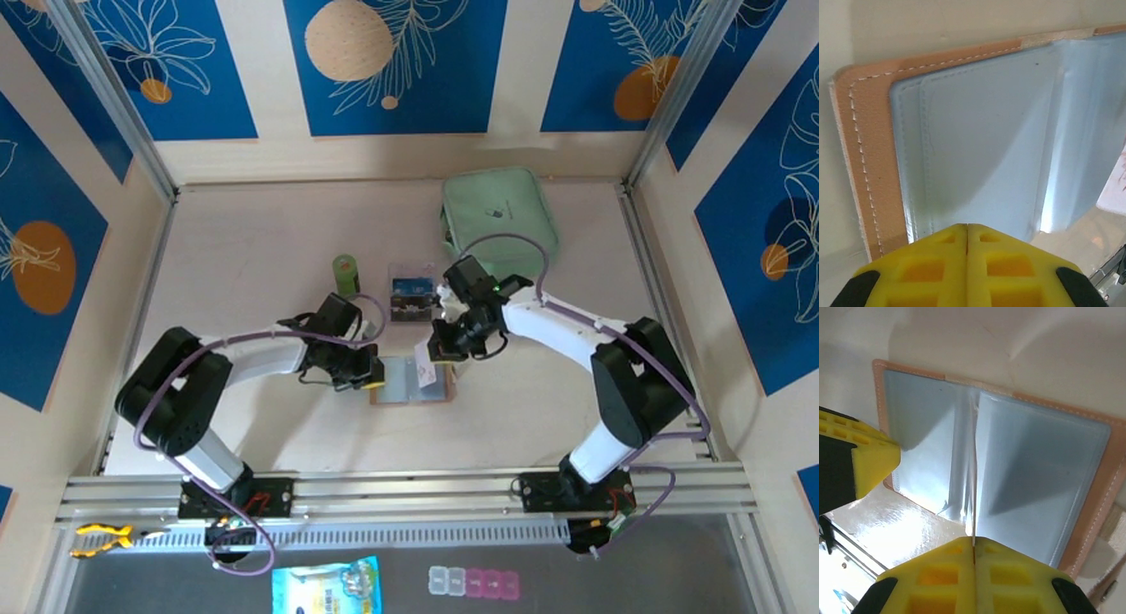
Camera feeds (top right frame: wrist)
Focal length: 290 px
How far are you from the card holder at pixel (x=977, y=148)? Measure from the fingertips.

about 0.03 m

